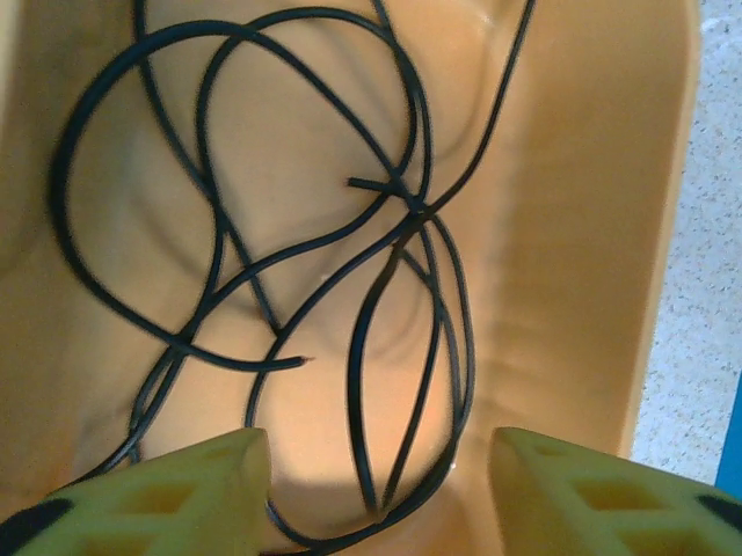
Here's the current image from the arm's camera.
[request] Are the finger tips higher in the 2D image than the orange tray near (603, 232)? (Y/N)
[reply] N
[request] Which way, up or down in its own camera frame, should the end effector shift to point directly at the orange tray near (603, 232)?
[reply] up
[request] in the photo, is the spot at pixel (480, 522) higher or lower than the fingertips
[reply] lower
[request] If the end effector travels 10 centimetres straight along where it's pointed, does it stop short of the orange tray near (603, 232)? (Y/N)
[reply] N
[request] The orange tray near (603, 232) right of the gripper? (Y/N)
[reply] Y
